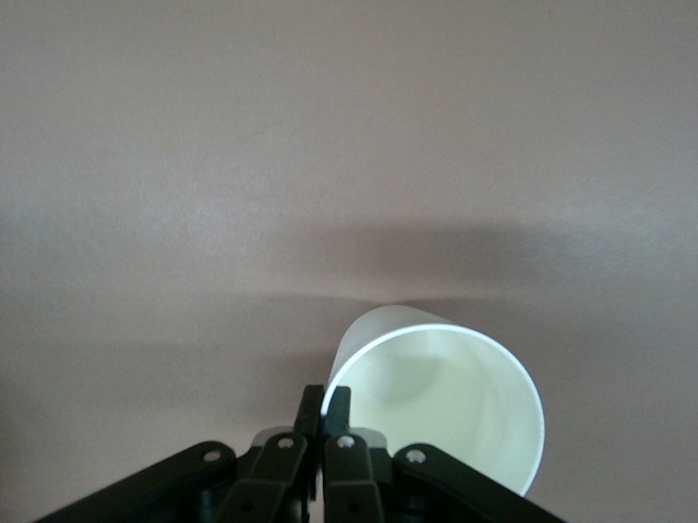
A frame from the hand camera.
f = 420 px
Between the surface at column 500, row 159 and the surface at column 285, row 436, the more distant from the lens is the surface at column 500, row 159.
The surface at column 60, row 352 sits 23.3 centimetres from the camera.
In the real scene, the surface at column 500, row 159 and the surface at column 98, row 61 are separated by 22.1 centimetres, point to point.
